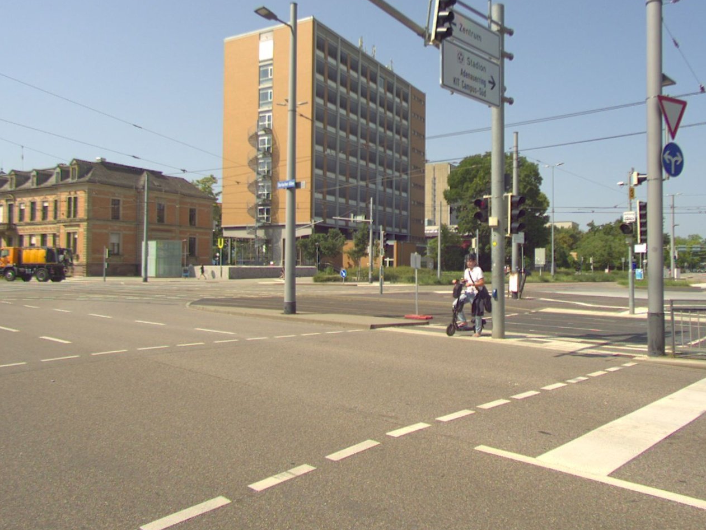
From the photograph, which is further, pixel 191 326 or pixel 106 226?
pixel 106 226

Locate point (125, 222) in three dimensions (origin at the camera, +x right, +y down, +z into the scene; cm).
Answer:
(-2838, -526, 7046)

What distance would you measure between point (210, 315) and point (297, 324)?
4055 millimetres

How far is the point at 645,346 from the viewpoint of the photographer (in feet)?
35.0

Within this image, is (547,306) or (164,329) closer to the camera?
(164,329)

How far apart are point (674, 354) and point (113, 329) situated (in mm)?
11207

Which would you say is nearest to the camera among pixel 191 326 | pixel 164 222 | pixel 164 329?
pixel 164 329

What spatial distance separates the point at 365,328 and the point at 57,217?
66.6 metres

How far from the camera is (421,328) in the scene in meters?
13.7

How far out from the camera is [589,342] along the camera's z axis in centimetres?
1148

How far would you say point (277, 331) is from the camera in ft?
40.1

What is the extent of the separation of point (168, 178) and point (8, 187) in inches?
807

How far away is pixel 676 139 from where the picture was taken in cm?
937

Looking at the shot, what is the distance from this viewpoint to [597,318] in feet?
58.1

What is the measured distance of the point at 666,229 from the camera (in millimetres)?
9398

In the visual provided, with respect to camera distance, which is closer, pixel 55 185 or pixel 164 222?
pixel 55 185

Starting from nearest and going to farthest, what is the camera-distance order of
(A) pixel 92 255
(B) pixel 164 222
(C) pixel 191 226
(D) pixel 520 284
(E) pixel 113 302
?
(E) pixel 113 302 → (D) pixel 520 284 → (A) pixel 92 255 → (B) pixel 164 222 → (C) pixel 191 226

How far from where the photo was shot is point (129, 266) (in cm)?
7075

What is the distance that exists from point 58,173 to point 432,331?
230ft

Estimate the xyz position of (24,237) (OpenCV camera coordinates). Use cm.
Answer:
(-4249, -349, 7353)

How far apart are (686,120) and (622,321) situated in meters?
8.57

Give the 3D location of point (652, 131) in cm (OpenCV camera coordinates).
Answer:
(516, -222, 940)

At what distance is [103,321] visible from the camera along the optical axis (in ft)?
47.6
